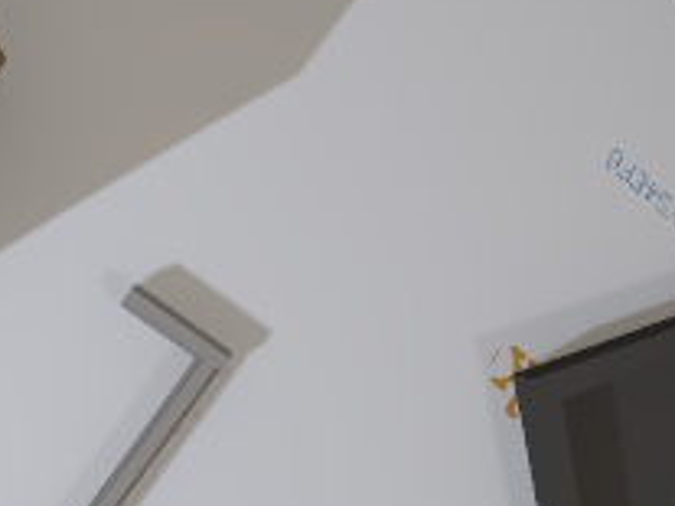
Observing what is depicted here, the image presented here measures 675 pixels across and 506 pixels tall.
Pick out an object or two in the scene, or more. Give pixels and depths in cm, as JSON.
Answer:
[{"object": "hex key", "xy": [151, 435], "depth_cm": 19.5}]

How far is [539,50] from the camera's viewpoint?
227mm

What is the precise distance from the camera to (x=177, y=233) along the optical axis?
202 millimetres

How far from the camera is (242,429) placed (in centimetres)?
20.6

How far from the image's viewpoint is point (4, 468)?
19.1 centimetres

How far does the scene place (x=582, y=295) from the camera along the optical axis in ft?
0.751

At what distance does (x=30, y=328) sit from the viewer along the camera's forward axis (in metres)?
0.193
